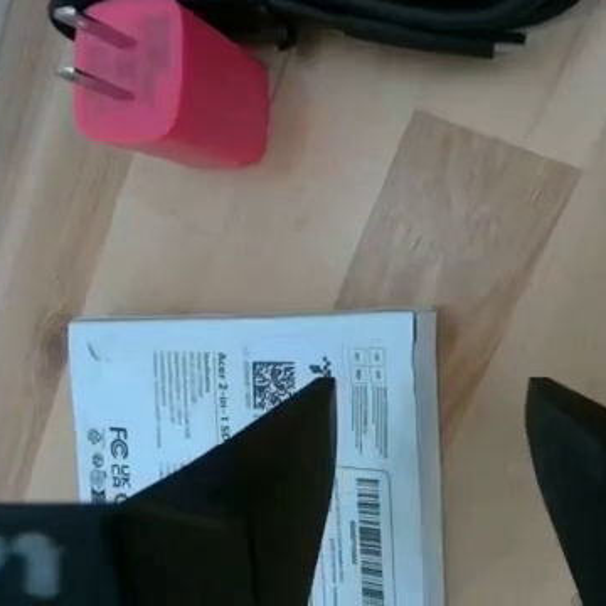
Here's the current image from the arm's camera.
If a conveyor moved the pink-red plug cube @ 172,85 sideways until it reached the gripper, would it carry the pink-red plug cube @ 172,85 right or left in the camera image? right
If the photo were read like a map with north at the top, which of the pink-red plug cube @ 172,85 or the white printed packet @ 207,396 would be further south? the white printed packet
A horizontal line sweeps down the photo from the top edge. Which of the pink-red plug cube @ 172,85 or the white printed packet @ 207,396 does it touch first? the pink-red plug cube
